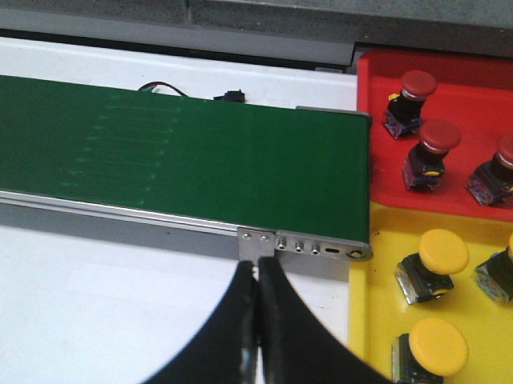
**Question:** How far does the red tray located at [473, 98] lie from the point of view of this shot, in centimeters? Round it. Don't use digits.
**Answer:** Fifty-two centimetres.

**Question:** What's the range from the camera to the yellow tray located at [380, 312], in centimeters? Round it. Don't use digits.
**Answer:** Thirty-five centimetres.

